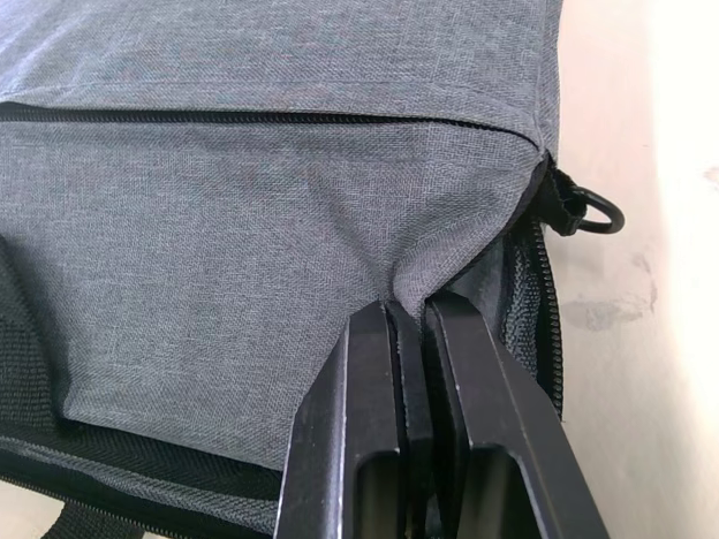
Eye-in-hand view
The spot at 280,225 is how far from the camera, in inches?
4.1 in
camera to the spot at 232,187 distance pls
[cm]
10.8 cm
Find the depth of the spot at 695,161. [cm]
13.1 cm
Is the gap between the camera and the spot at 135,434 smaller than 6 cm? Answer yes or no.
No
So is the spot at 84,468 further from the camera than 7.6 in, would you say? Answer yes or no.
No
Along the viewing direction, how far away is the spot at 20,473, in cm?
10.2 cm
